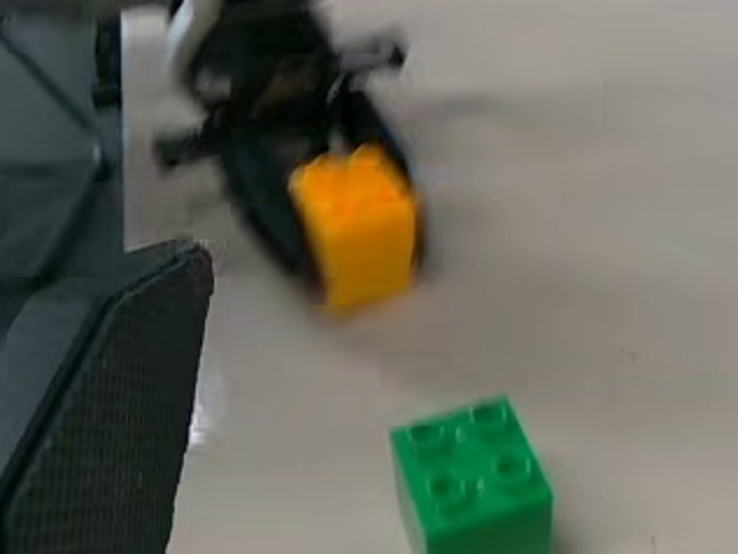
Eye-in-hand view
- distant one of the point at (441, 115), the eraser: Not in the image.
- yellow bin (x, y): Not in view.
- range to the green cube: 216 millimeters.
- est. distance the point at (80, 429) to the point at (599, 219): 276 millimeters.
